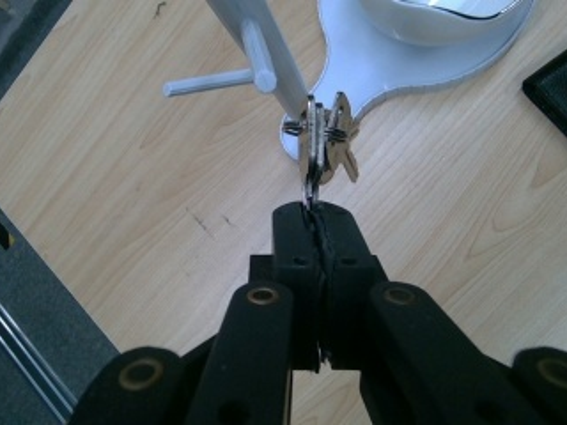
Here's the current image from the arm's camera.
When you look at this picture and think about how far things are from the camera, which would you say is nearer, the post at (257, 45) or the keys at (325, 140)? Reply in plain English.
The keys, it seems.

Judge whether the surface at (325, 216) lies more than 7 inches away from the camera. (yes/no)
No.

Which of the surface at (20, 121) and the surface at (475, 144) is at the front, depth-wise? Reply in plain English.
The surface at (475, 144), by the look of it.

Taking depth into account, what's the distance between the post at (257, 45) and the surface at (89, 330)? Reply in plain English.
My estimate is 44.9 inches.

